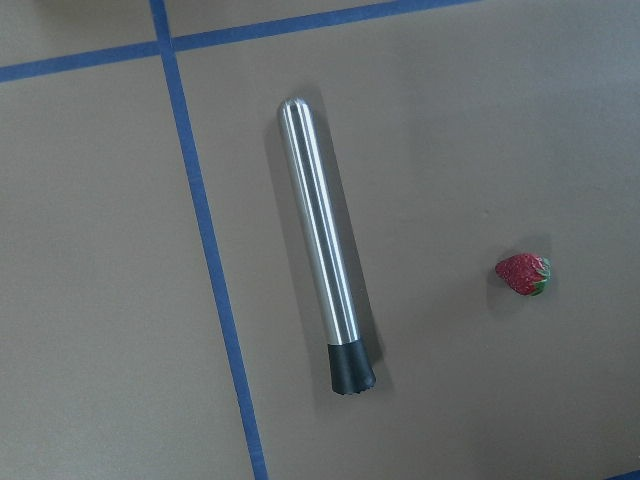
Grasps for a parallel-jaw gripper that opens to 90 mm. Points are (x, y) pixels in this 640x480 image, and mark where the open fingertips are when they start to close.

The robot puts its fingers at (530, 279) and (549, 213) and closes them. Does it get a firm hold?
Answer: No

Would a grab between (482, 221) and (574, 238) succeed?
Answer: No

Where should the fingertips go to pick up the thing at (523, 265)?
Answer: [[507, 305], [525, 238]]

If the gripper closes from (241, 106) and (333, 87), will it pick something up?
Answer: No

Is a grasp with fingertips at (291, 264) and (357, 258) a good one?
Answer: Yes

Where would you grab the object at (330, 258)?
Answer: [[290, 253], [354, 240]]

